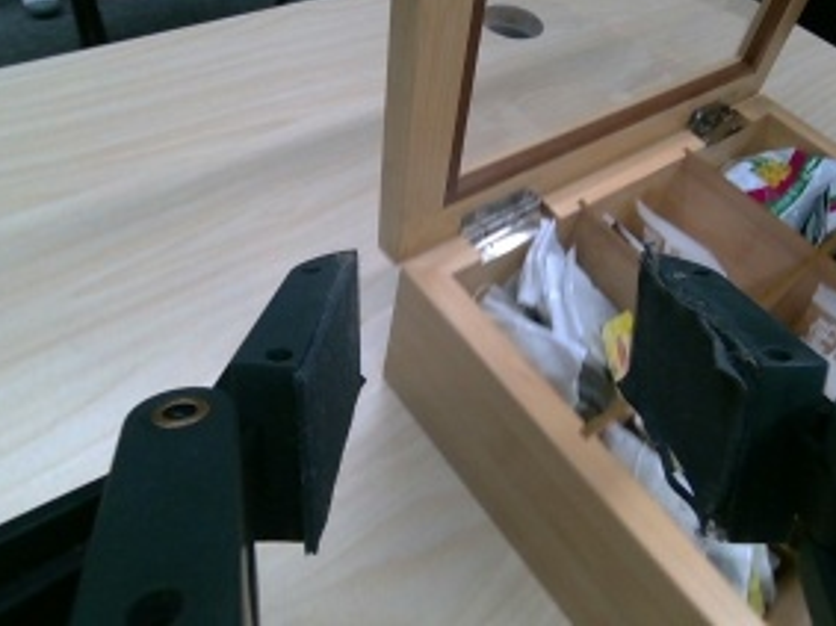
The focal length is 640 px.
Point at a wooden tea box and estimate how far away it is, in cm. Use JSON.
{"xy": [583, 66], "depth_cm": 25.1}
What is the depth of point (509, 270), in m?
0.237
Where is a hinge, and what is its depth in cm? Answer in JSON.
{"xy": [500, 225], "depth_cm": 23.6}
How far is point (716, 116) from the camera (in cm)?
30.3
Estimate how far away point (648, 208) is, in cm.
28.6
